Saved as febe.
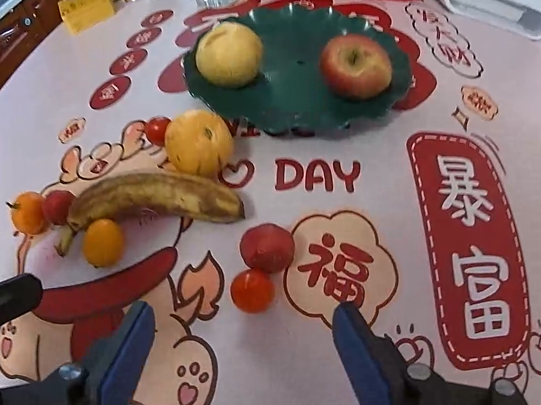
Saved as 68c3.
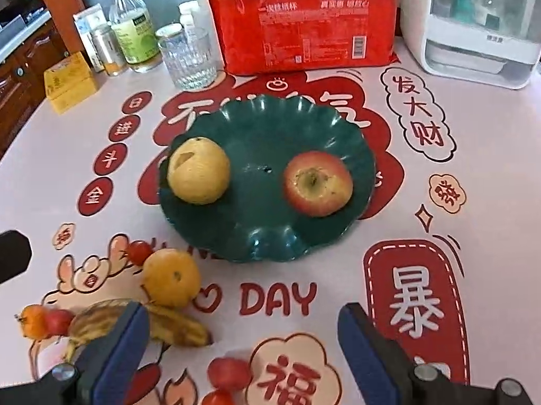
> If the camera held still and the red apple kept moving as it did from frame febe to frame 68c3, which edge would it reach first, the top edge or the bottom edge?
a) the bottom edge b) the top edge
a
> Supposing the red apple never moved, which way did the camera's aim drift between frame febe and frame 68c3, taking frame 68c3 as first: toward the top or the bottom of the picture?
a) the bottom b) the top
a
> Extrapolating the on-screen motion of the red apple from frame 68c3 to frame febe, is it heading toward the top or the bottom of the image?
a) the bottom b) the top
b
